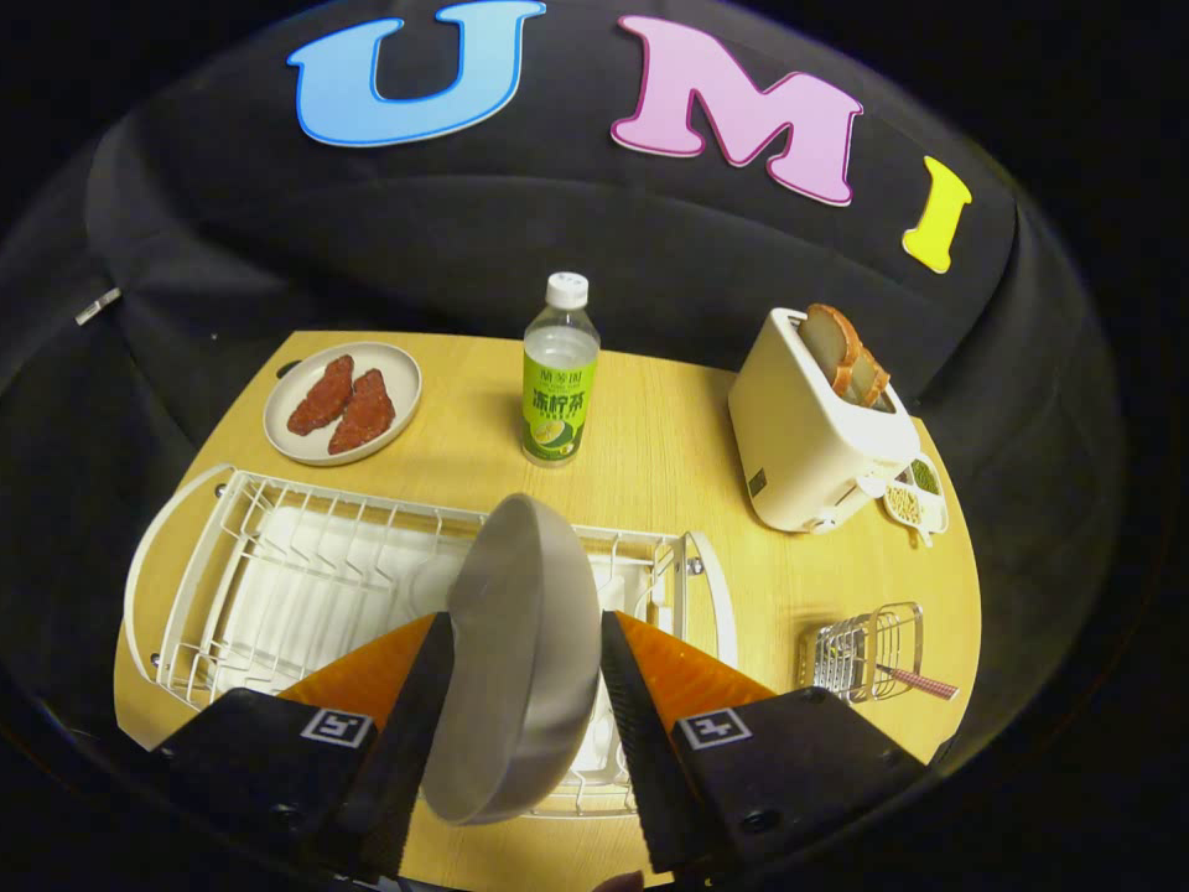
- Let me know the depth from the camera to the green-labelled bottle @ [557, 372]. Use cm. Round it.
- That's 30 centimeters.
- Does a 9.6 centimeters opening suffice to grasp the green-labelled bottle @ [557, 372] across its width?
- yes
